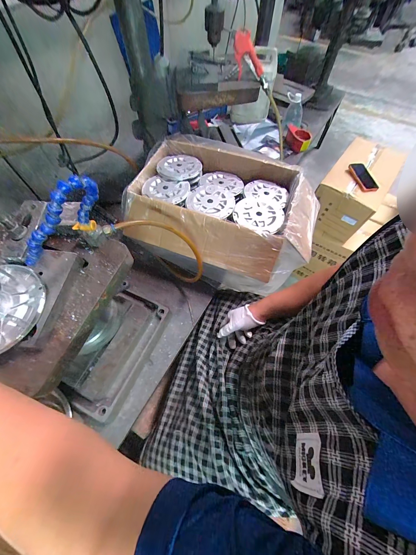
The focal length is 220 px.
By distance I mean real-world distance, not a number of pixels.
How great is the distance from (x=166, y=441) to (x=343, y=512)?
1.710 ft

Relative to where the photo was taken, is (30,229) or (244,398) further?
(244,398)

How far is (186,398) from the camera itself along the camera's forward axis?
59.3 cm

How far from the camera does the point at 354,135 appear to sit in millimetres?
2032

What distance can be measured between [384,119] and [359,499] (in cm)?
285.6

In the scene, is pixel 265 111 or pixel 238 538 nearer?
pixel 238 538

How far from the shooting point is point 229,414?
1.550ft

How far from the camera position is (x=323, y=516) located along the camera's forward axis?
0.156 metres

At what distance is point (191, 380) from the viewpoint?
0.624 metres

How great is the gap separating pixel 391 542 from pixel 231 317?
0.446 meters

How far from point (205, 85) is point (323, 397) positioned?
32.07 inches

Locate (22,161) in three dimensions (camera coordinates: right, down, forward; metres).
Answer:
(-0.722, -0.453, 0.861)

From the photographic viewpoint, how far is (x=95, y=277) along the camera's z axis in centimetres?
36.7

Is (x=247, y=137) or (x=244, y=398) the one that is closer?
(x=244, y=398)

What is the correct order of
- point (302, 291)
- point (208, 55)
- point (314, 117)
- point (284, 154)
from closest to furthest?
point (302, 291) → point (208, 55) → point (284, 154) → point (314, 117)

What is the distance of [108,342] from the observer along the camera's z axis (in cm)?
54.8

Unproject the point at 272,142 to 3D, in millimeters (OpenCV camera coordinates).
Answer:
(302, -629, 1028)

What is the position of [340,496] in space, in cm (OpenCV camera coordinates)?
(9.3, 15.3, 15.5)

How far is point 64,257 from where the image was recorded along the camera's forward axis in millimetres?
356

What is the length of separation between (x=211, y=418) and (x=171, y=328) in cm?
25.4

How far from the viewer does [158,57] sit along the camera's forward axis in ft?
2.477

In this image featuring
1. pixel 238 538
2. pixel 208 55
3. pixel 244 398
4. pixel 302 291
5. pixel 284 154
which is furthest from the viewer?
pixel 284 154

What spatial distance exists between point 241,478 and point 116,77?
147.6 centimetres
